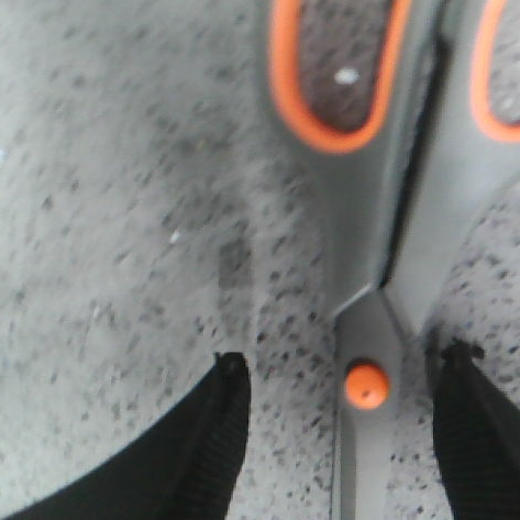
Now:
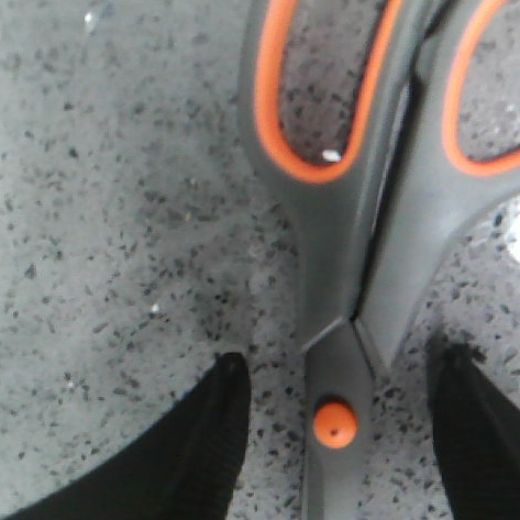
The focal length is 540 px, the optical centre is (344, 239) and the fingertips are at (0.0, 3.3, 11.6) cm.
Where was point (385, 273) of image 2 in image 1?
[414, 241]
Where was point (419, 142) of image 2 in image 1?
[447, 106]
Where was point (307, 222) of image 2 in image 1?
[329, 191]
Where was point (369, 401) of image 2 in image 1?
[400, 366]
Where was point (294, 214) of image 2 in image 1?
[316, 181]
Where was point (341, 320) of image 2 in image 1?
[370, 287]
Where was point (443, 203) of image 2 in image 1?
[473, 171]
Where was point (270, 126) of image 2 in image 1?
[289, 90]
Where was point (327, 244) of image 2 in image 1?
[353, 211]
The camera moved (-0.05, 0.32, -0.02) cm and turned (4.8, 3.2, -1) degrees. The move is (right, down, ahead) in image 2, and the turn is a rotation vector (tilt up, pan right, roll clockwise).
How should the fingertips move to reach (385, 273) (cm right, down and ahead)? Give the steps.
In image 1: (414, 241)
Lens distortion: small
Corrected for the turn = (414, 241) rotated by (-4.8, -3.2, 1) degrees = (383, 287)
Disparity in y = 287 - 273 = 14 px
Pixels from centre = 287 - 239 = 48 px
Depth = (focal length · move down - pixels from centre · move ahead) / disparity = (540 · 0.32 - 48 · (-0.02)) / 14 = (172.8 - (-0.96)) / 14 = 173.76 / 14 = 12.4 cm
Right of the camera = (x - centre x) · depth / focal length = (385 - 344) · 12.4 / 540 = 0.9 cm
Down from the camera = (y - centre y) · depth / focal length = (273 - 239) · 12.4 / 540 = 0.8 cm
From the fingertips = (right, down, depth) - fingertips = (0.9, 0.8, 12.4) - (0.0, 3.3, 11.6) = (0.9, -2.5, 0.8) cm
Between the fingers? no
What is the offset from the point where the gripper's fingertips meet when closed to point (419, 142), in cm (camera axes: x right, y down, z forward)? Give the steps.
In image 1: (447, 106)
Lens distortion: small
Corrected for the turn = (447, 106) rotated by (-4.8, -3.2, 1) degrees = (416, 156)
Disparity in y = 156 - 142 = 14 px
Pixels from centre = 156 - 239 = -83 px
Depth = (focal length · move down - pixels from centre · move ahead) / disparity = (540 · 0.32 - (-83) · (-0.02)) / 14 = (172.8 - 1.66) / 14 = 171.14 / 14 = 12.2 cm
Right of the camera = (x - centre x) · depth / focal length = (419 - 344) · 12.2 / 540 = 1.7 cm
Down from the camera = (y - centre y) · depth / focal length = (142 - 239) · 12.2 / 540 = -2.2 cm
From the fingertips = (right, down, depth) - fingertips = (1.7, -2.2, 12.2) - (0.0, 3.3, 11.6) = (1.7, -5.5, 0.6) cm
Between the fingers? no
